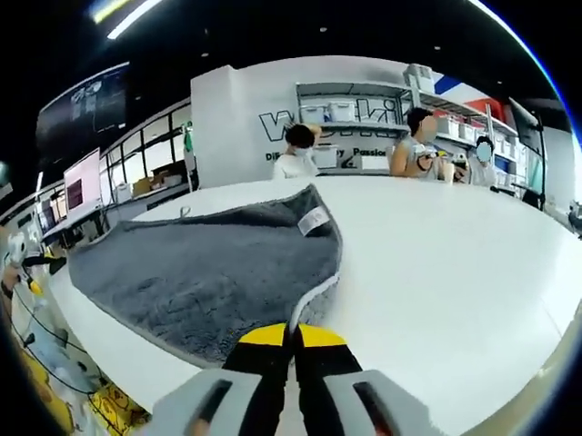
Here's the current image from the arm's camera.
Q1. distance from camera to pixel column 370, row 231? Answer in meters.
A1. 0.328

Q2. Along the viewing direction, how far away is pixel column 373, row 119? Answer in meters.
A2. 2.622

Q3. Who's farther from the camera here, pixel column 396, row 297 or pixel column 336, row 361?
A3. pixel column 396, row 297

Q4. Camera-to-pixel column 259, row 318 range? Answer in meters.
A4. 0.155

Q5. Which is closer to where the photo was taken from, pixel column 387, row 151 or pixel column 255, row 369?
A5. pixel column 255, row 369

